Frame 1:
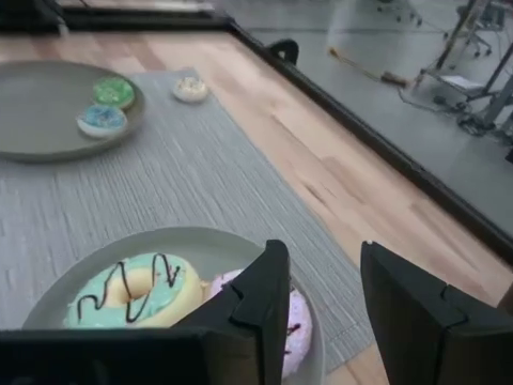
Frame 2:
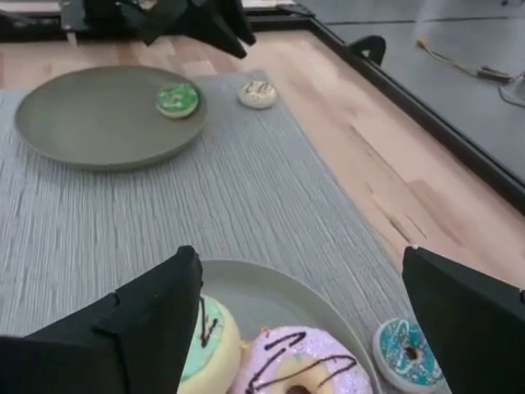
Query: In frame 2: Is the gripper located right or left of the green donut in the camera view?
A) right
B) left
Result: A)
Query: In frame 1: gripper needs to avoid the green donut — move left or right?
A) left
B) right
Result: B)
